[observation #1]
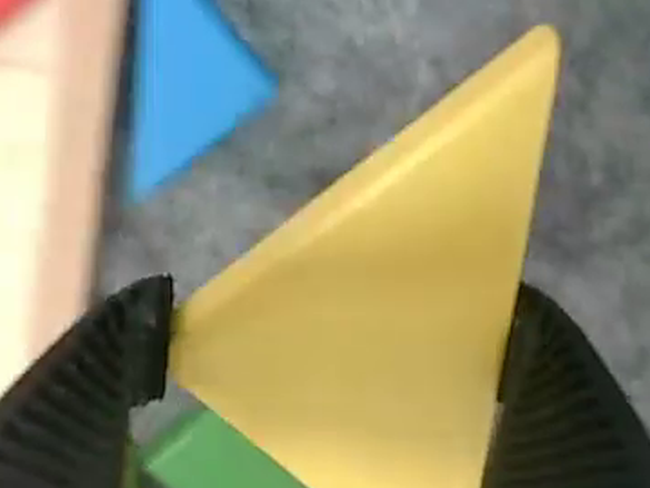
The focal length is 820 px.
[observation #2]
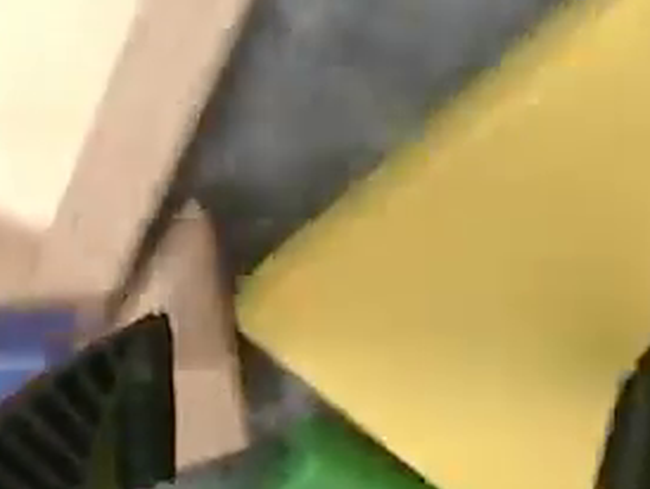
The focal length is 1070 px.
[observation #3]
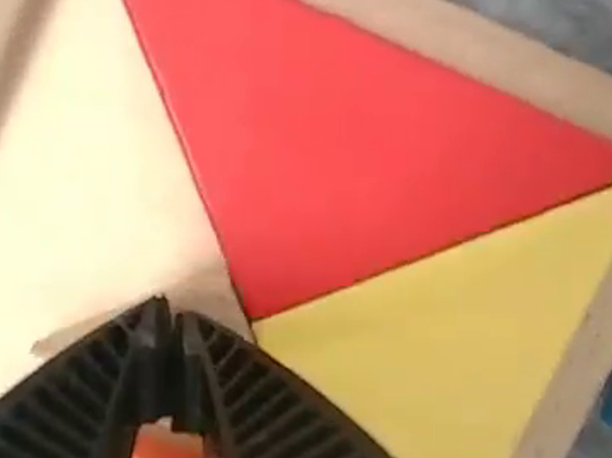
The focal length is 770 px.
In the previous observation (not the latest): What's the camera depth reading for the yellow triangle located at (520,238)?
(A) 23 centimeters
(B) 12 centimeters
B
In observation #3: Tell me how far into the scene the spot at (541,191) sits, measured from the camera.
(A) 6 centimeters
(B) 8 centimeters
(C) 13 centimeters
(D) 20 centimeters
C
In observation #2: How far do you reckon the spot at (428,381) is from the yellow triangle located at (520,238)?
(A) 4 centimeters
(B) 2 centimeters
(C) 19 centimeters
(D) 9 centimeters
B
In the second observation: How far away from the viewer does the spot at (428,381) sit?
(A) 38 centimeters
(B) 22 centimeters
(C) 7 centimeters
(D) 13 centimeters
D
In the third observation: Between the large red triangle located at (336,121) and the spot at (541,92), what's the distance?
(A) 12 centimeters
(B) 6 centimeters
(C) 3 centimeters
C
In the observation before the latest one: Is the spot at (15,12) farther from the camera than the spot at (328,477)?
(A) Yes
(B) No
B
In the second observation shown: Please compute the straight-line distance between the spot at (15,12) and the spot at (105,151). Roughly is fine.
2 centimeters
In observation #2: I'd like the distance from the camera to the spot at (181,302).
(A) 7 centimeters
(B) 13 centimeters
B
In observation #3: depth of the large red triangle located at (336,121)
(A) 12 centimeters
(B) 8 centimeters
A
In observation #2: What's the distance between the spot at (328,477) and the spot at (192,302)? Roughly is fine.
3 centimeters
